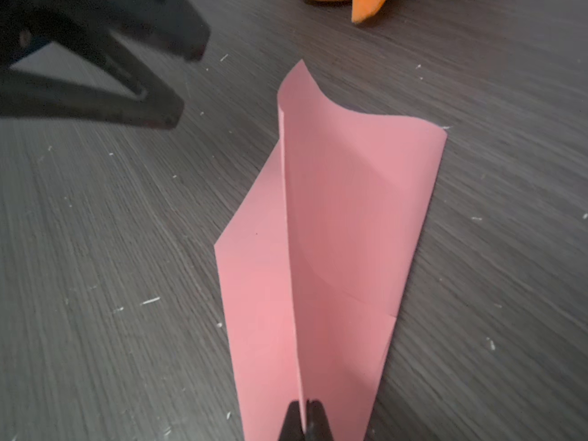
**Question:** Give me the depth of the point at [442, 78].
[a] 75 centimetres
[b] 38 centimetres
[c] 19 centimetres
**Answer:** c

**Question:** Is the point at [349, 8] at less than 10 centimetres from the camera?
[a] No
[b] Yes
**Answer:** a

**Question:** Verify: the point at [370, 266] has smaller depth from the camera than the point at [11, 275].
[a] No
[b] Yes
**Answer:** b

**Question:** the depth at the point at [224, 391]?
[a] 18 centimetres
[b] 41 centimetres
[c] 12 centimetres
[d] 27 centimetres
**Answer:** c

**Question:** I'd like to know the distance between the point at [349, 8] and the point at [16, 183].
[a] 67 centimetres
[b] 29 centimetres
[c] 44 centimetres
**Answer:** b

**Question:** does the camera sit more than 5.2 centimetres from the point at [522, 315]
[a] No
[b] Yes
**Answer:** b

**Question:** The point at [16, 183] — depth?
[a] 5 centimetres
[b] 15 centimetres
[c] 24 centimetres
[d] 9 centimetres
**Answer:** c

